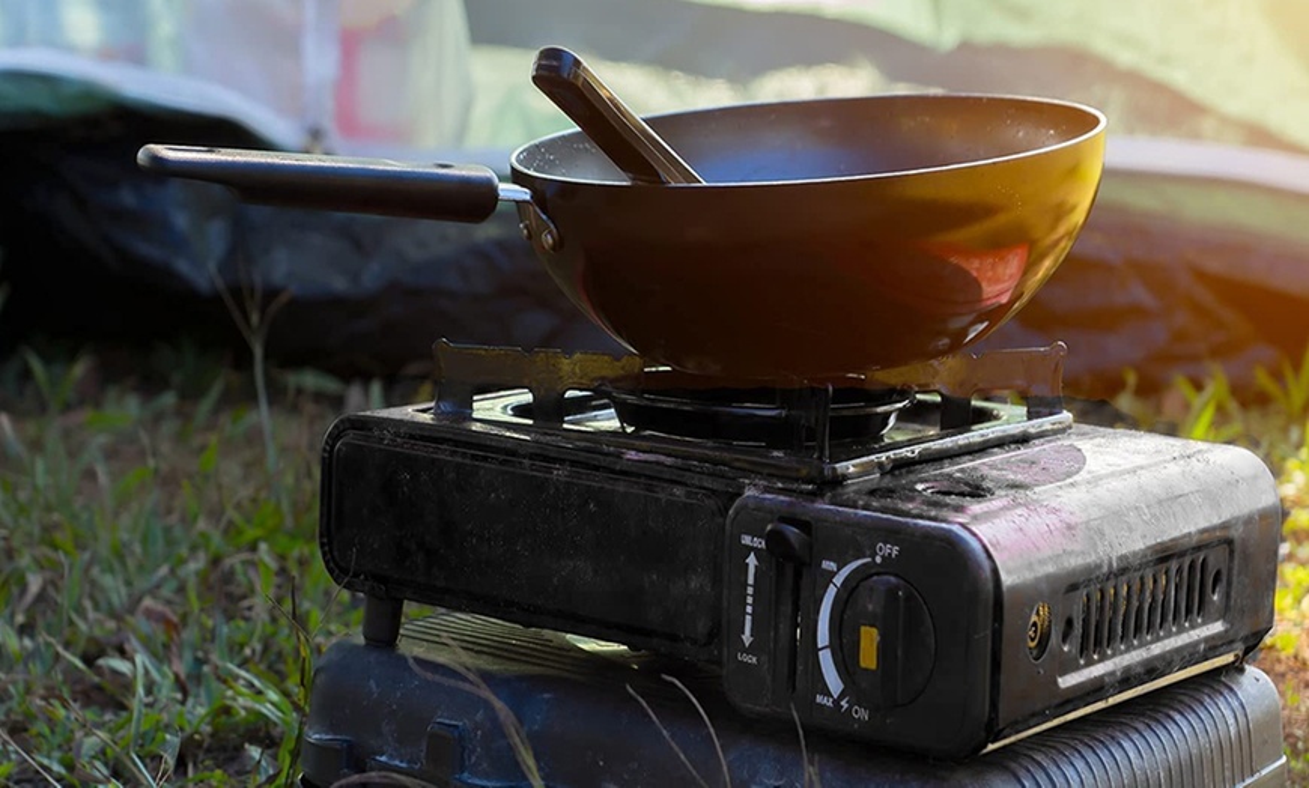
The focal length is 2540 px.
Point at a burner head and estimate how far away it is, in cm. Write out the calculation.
Position in the image: (754, 409)
Endpoints: (604, 394), (911, 403)
Apparent size = √((911 - 604)² + (403 - 394)²) = 307 px
Actual size ≈ 14.1 cm
Distance from the camera = focal length × actual size / apparent size = 2540 × 14.1 / 307 = 116.7 cm
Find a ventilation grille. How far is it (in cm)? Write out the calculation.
Position in the image: (1145, 605)
Endpoints: (1061, 638), (1226, 572)
Apparent size = √((1226 - 1061)² + (638 - 572)²) = 178 px
Actual size ≈ 7.8 cm
Distance from the camera = focal length × actual size / apparent size = 2540 × 7.8 / 178 = 111.3 cm
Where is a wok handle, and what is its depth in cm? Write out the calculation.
Position in the image: (336, 181)
Endpoints: (137, 160), (498, 199)
Apparent size = √((498 - 137)² + (199 - 160)²) = 363 px
Actual size ≈ 16.2 cm
Distance from the camera = focal length × actual size / apparent size = 2540 × 16.2 / 363 = 113.4 cm
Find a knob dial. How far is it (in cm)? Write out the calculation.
Position in the image: (886, 642)
Endpoints: (882, 575), (888, 709)
Apparent size = √((888 - 882)² + (709 - 575)²) = 134 px
Actual size ≈ 5.6 cm
Distance from the camera = focal length × actual size / apparent size = 2540 × 5.6 / 134 = 106.1 cm
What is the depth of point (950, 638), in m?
1.040
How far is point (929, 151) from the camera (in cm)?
123.5
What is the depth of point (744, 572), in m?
1.090
